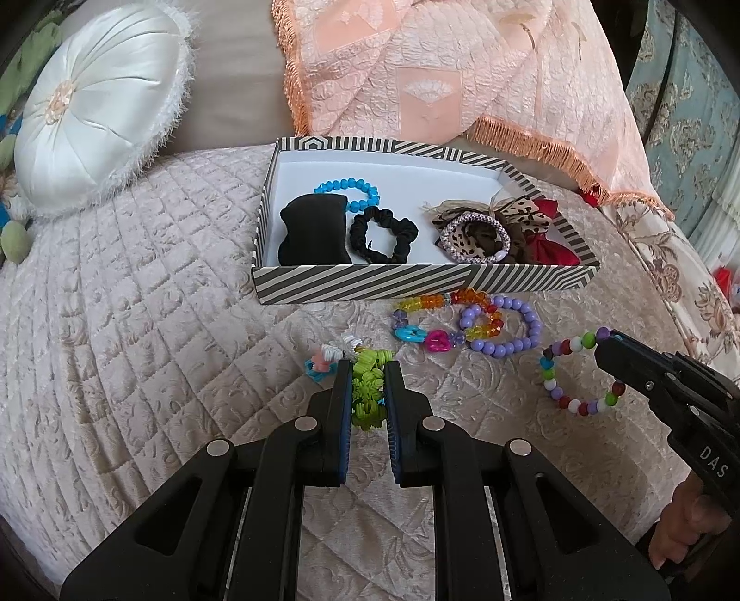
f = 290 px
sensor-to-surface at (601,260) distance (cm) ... 30.6
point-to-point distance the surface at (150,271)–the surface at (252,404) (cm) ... 15.9
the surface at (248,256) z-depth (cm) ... 21.7
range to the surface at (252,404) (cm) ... 14.3
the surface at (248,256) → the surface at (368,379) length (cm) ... 15.8
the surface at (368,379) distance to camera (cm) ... 11.2
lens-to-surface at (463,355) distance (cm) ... 18.2
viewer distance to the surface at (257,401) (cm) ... 14.5
